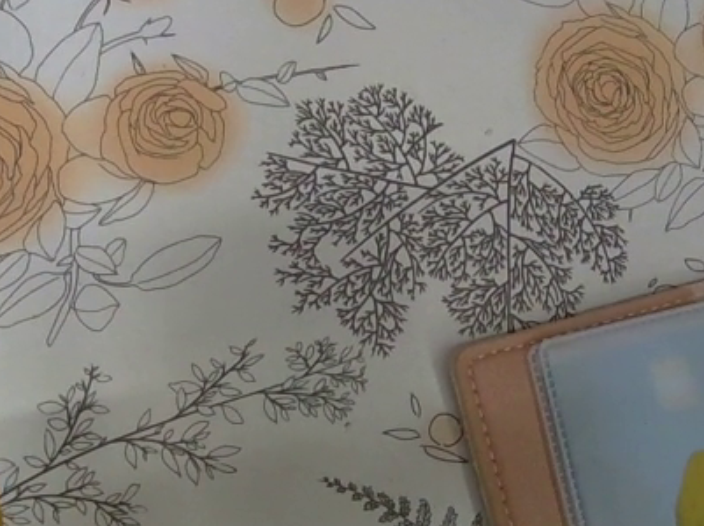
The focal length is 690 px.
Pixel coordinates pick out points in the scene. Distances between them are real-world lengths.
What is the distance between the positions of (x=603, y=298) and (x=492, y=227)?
0.032 metres

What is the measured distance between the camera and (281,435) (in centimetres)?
14.4

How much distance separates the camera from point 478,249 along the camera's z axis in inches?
6.15

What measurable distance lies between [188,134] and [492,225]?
7.1 cm

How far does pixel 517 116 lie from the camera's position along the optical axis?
162 millimetres

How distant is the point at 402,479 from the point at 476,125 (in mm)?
81

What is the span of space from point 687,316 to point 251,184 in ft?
0.343

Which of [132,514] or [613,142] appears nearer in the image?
[132,514]

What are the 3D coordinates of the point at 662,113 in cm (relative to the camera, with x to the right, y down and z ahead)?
(7.6, -3.7, 16.8)

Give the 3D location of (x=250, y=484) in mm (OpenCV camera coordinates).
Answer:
(-21, 46, 142)

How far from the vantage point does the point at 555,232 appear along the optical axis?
0.160 metres

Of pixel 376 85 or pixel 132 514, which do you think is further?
pixel 376 85

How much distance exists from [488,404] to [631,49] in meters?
0.095

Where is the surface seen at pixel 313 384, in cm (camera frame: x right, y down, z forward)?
(-0.8, 2.6, 14.6)

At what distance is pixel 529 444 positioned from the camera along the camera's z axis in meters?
0.146

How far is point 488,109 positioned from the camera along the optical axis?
6.35 inches

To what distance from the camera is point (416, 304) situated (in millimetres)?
152

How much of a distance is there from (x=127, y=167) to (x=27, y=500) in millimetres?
71

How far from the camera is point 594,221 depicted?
16.3cm

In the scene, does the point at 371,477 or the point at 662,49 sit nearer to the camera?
the point at 371,477

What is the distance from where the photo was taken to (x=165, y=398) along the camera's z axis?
0.141 m
